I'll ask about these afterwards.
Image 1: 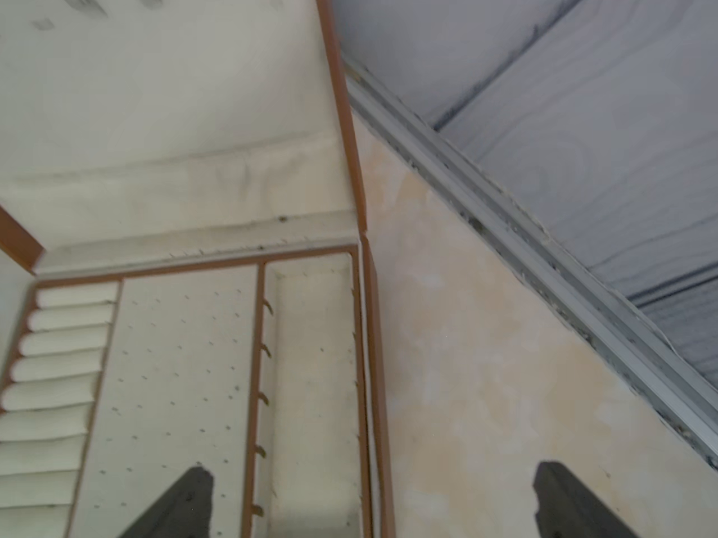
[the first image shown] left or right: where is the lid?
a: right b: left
b
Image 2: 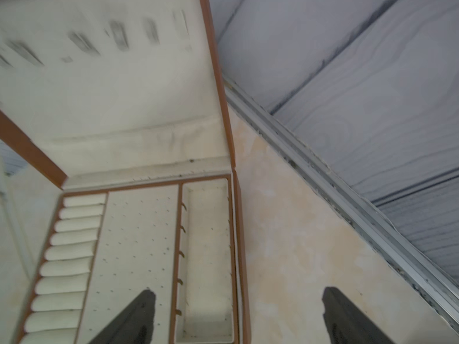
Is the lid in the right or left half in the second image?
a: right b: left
b
